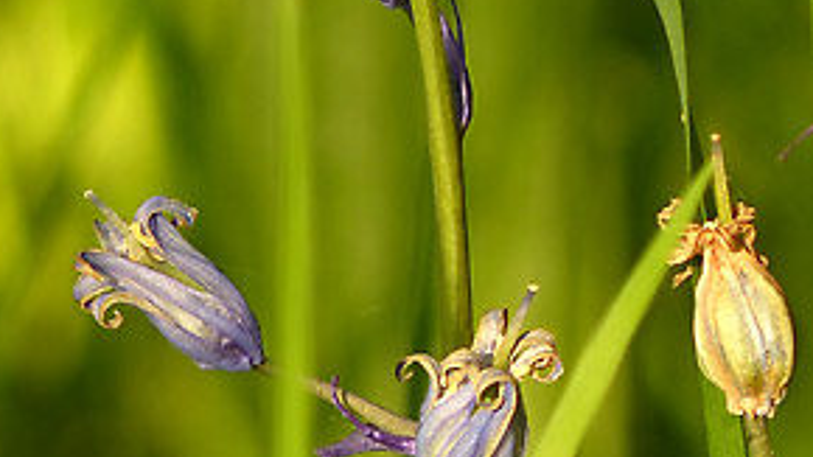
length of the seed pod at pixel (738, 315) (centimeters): 1.5
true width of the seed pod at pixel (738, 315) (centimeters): 0.7
